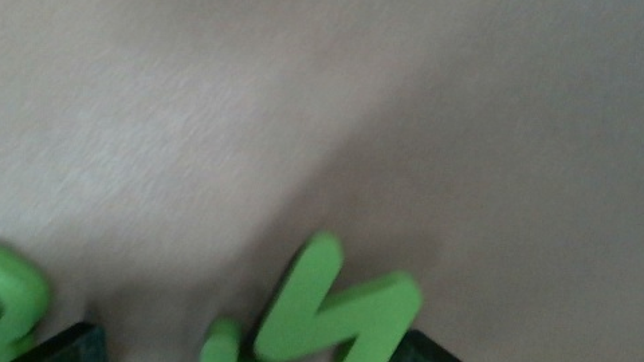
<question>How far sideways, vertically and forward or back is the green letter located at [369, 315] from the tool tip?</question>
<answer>The green letter located at [369, 315] is 2.9cm to the right, 2.2cm up and 4.4cm back.</answer>
